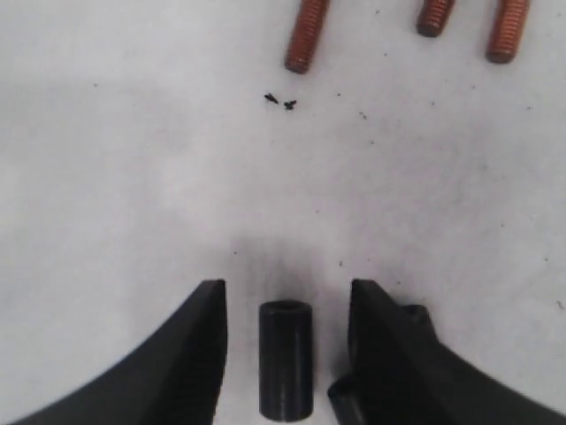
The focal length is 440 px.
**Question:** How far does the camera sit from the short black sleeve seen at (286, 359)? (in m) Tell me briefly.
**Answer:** Around 0.138 metres.

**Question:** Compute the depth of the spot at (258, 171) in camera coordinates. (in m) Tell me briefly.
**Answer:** Its depth is about 0.156 metres.

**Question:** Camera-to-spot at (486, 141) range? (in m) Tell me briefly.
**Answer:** Maybe 0.151 metres.

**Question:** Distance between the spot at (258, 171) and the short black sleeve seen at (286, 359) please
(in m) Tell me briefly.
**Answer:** They're about 0.064 metres apart.

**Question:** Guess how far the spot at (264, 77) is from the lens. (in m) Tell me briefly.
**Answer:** It's roughly 0.158 metres from the lens.

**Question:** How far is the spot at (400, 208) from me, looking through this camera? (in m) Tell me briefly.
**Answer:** 0.152 metres.

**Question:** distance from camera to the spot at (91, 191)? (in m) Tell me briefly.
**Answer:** About 0.160 metres from the camera.

